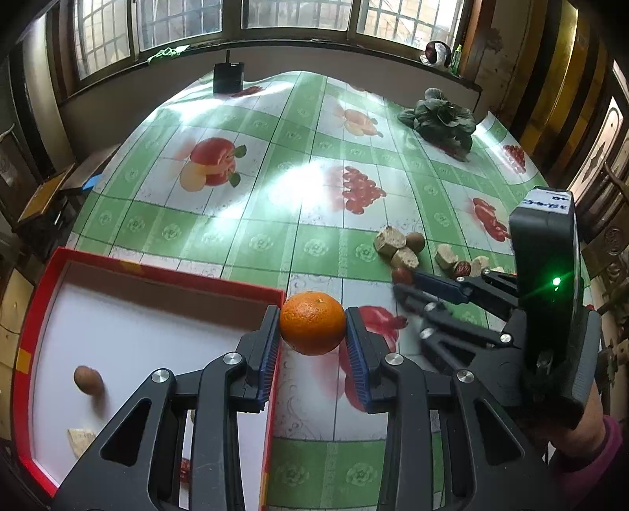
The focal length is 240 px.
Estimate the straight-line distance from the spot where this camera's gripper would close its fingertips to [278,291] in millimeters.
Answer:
43

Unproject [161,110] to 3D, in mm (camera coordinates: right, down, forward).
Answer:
(-247, -240, 287)

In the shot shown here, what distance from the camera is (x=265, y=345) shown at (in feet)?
0.286

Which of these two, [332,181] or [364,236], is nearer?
[364,236]

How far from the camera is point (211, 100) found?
315 mm

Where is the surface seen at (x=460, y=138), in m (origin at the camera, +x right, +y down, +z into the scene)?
(0.338, -0.269, 0.428)

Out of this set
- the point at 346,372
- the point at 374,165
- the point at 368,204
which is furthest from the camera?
the point at 374,165

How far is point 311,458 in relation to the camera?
0.124m

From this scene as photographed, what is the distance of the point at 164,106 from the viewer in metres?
0.295

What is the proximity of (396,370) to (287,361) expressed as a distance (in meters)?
0.111

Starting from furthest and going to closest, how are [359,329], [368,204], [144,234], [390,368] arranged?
[368,204]
[144,234]
[359,329]
[390,368]

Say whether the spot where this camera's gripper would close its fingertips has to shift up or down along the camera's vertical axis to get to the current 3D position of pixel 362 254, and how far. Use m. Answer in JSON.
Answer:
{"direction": "up", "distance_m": 0.037}

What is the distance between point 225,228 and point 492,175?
507 mm

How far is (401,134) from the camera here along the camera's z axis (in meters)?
0.413

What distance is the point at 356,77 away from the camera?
957 mm

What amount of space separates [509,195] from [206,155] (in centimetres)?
52.7

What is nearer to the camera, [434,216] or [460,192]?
[434,216]

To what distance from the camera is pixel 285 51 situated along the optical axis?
85.0 centimetres

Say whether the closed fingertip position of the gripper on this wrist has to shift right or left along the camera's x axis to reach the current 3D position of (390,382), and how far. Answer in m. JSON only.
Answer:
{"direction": "right", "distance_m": 0.027}

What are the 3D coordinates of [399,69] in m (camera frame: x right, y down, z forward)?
(0.444, -0.952, 0.897)

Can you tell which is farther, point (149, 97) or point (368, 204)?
point (149, 97)

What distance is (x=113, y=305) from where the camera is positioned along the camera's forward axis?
161 millimetres

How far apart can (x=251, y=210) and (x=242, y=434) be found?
0.212 m

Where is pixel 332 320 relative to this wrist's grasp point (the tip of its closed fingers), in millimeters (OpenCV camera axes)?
(10, -6, -25)

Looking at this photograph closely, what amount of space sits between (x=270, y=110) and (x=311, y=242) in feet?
0.804

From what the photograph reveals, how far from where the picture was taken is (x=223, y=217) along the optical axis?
244 mm

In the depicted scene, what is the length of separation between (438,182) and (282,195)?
0.237 meters
